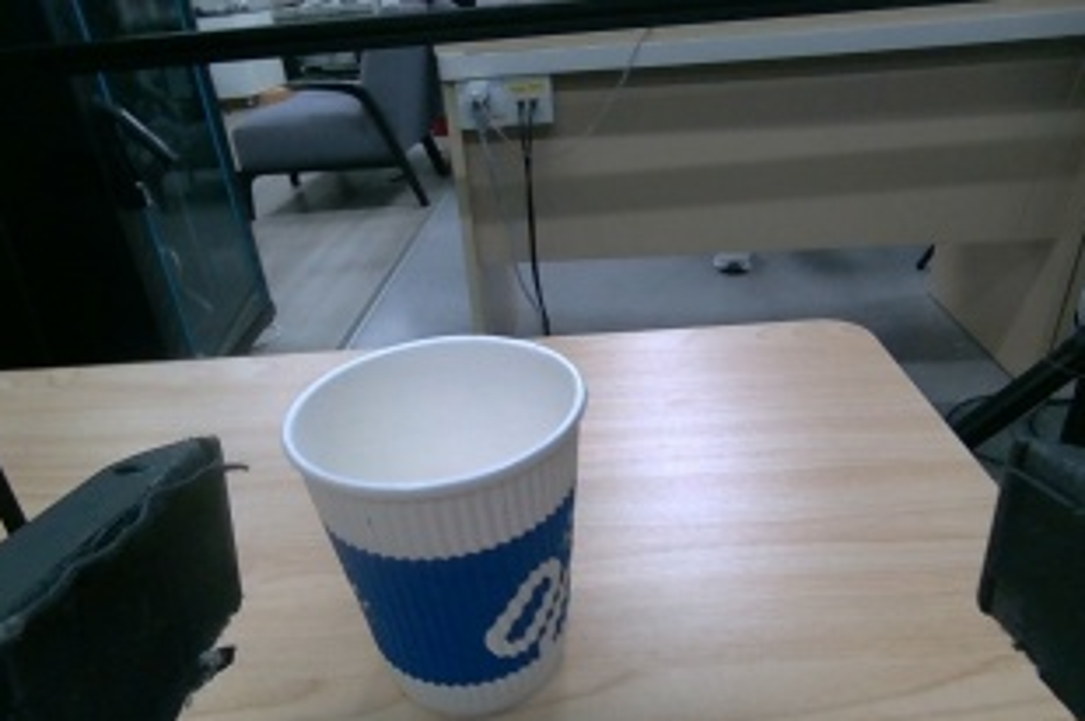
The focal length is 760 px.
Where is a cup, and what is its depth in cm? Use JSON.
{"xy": [428, 432], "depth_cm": 23.9}
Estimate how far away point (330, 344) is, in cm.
204.4
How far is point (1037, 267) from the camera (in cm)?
155.1
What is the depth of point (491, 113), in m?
1.374
